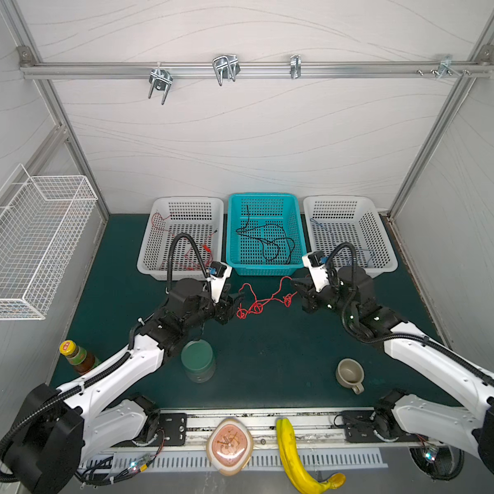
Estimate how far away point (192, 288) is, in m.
0.633
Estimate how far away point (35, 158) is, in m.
0.820
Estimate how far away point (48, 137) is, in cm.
89.2
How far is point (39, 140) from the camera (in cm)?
86.4
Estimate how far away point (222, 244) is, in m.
1.012
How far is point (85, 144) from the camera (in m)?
1.033
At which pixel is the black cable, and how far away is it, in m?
(291, 245), 1.107 m
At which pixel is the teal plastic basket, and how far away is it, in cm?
(264, 235), 117.5 cm
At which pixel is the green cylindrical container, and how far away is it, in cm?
(197, 351), 76.9 cm
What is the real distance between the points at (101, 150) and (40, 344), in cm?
64.3
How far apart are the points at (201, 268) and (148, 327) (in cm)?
16.9
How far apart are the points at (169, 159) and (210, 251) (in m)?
0.369
